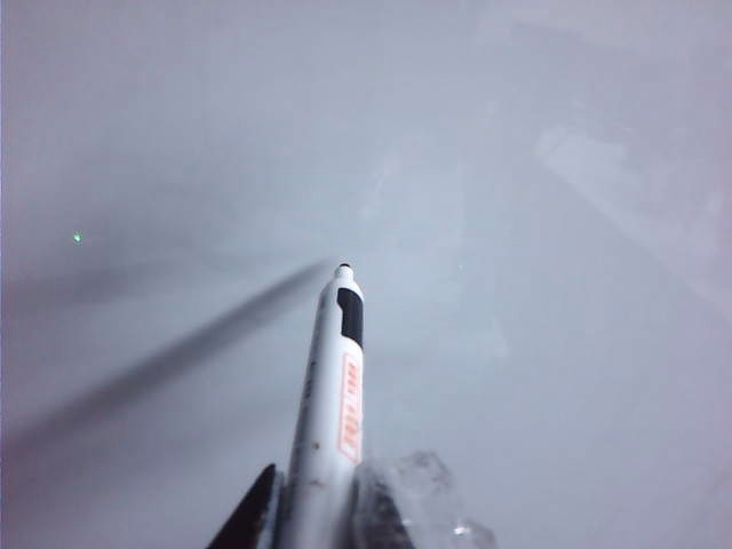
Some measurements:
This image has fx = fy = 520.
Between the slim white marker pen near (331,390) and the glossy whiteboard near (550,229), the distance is 13.1cm.
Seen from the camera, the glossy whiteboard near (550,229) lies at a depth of 20.9cm.
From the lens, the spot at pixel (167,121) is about 20.0cm away.
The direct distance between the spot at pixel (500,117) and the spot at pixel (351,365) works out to 11.4cm.
